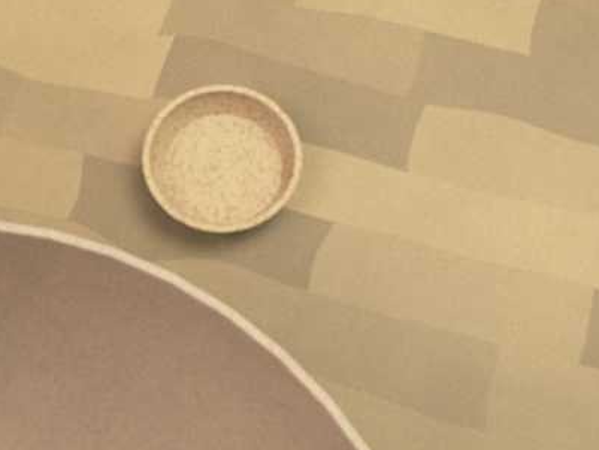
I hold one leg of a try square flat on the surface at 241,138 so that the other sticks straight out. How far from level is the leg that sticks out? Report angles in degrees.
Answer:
90 degrees
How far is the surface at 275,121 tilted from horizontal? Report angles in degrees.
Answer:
68 degrees
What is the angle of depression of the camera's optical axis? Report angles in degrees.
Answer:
70 degrees
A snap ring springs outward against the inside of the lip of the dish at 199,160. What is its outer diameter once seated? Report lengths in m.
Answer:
0.053 meters
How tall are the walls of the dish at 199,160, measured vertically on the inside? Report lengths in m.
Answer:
0.011 meters
